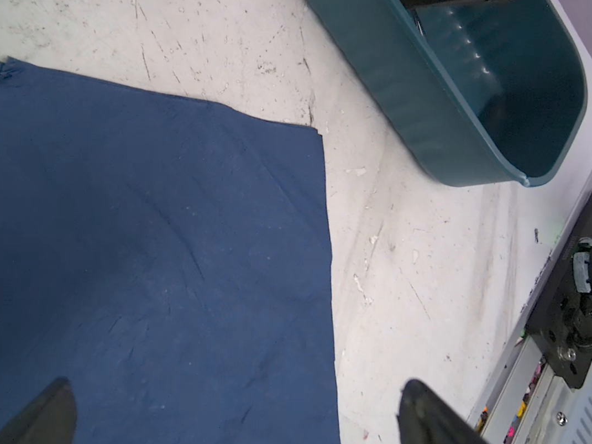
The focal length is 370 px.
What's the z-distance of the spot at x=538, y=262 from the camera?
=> 381 millimeters
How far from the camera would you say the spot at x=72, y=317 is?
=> 173 millimeters
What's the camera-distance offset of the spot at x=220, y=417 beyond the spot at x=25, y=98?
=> 37 millimeters
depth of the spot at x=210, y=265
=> 212 millimeters
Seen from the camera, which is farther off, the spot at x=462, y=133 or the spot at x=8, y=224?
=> the spot at x=462, y=133
